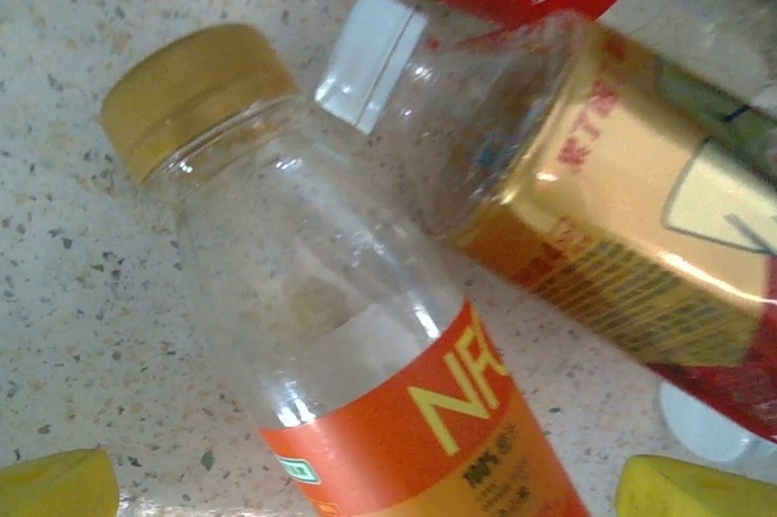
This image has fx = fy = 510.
I need the gold-labelled bottle at x=607, y=228 at the orange-labelled bottle at x=397, y=423. Do I move it left or right in the picture? left
Considering only the vertical axis of the image, is the gold-labelled bottle at x=607, y=228 down or up from the orange-labelled bottle at x=397, y=423? up
